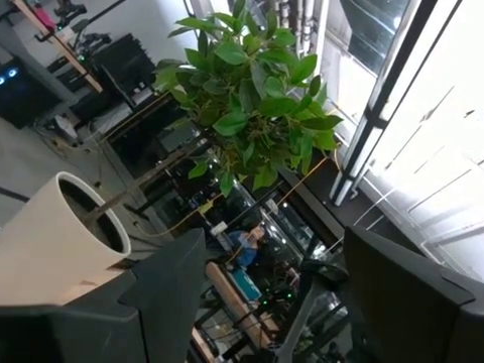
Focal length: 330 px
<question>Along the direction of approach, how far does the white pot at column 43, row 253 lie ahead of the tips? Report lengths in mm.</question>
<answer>About 214 millimetres, forward only.</answer>
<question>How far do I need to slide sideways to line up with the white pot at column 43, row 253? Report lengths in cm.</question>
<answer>Around 23.2 centimetres to the left.</answer>
